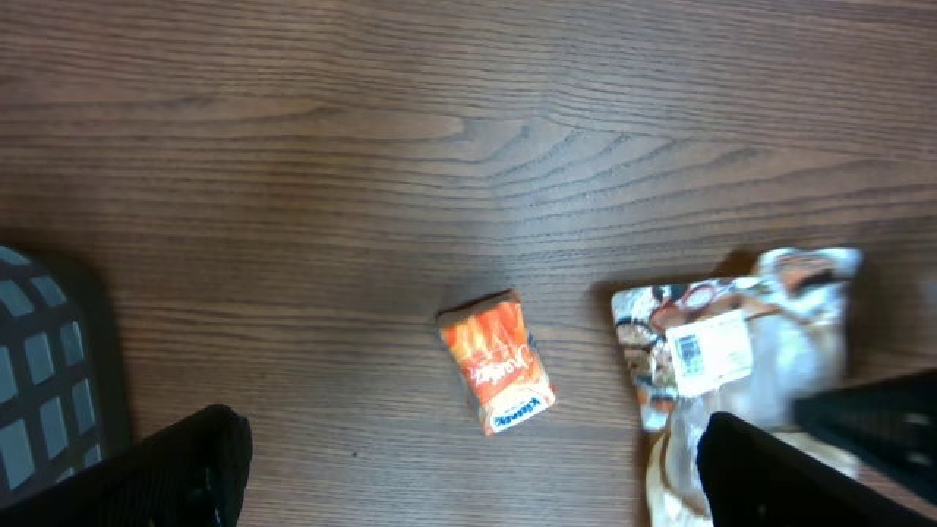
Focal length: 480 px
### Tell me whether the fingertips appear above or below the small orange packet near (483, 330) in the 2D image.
below

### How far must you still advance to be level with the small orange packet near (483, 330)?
16.0 cm

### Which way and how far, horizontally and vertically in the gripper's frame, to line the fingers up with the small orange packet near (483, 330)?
right by 0.8 cm; down by 8.2 cm

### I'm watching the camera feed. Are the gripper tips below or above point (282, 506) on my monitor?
above

